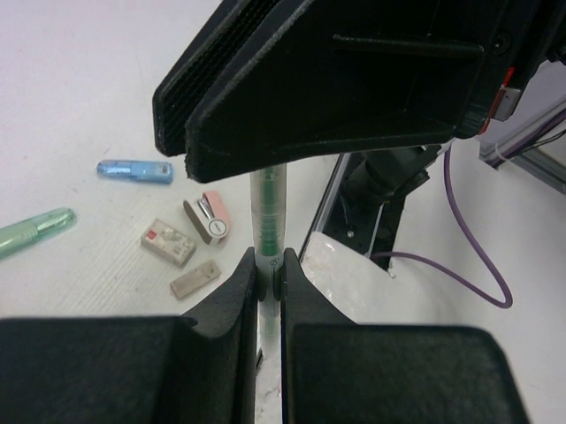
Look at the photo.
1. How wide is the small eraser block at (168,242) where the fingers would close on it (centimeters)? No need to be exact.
Roughly 3 cm.
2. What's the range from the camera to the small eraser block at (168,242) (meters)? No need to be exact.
Roughly 0.38 m.
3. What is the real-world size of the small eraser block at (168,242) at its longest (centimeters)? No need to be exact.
Roughly 6 cm.
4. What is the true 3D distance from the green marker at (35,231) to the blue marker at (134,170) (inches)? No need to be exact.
Roughly 5 in.
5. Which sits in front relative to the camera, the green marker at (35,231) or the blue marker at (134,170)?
The green marker.
